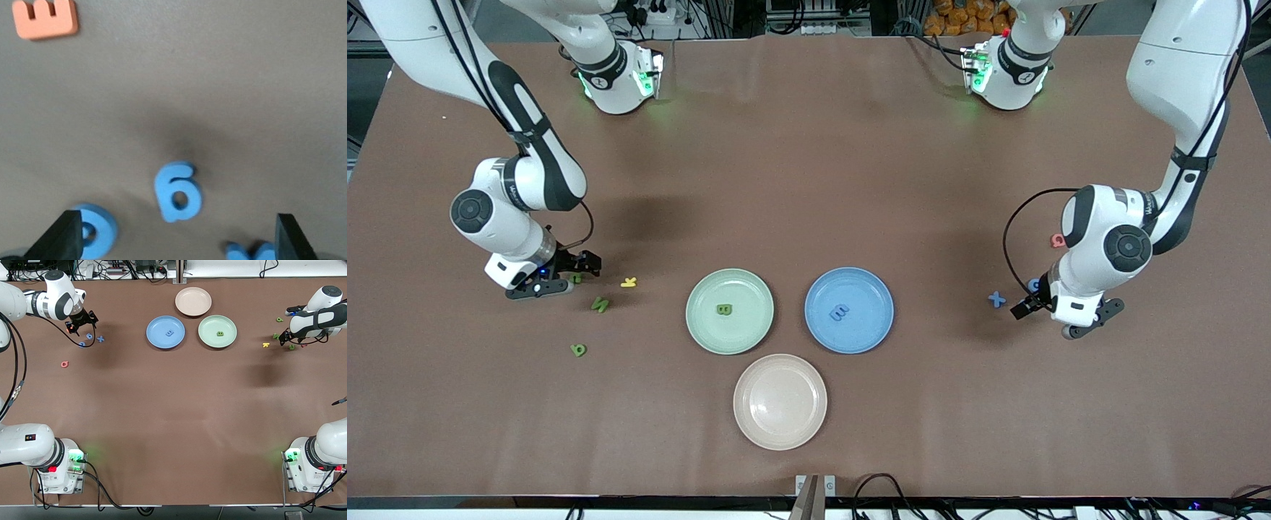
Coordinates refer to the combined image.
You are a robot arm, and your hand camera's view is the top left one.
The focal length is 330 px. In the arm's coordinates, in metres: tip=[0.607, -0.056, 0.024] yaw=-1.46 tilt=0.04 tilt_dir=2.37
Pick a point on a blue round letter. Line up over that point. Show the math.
Blue round letter: pixel (94, 231)
Where the gripper would land: (183, 209)
Offset right in the image ≈ -0.055 m
Offset up in the image ≈ -0.016 m
Image right, in the arm's axes = (cos(yaw), sin(yaw)) = (cos(-1.46), sin(-1.46)) = (0.111, -0.994)
Image up, in the arm's axes = (-sin(yaw), cos(yaw)) = (0.994, 0.111)
Move = offset right × image right + offset up × image up = -0.055 × (0.111, -0.994) + (-0.016) × (0.994, 0.111) = (-0.022, 0.053) m
New position = tip + move = (0.607, -0.056) + (-0.022, 0.053) = (0.585, -0.003) m
Length of the move = √((-0.022)² + 0.053²) = 0.057 m
Already lined up (within 0.02 m)? 0.057 ≥ 0.02, so no
